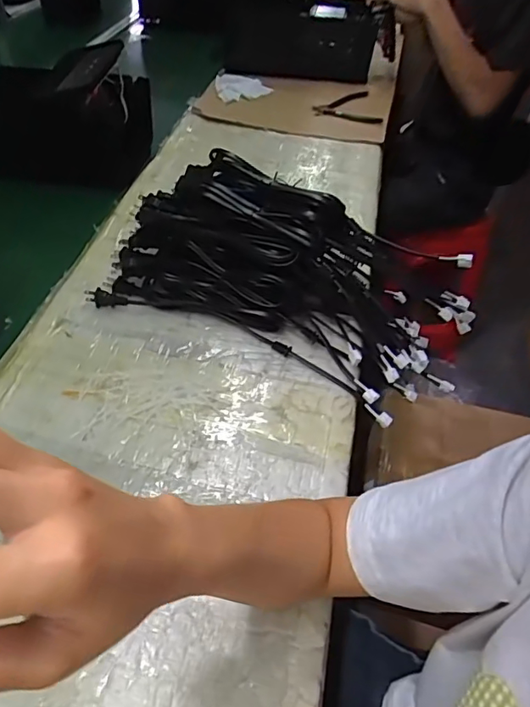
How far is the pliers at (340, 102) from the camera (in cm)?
112.6
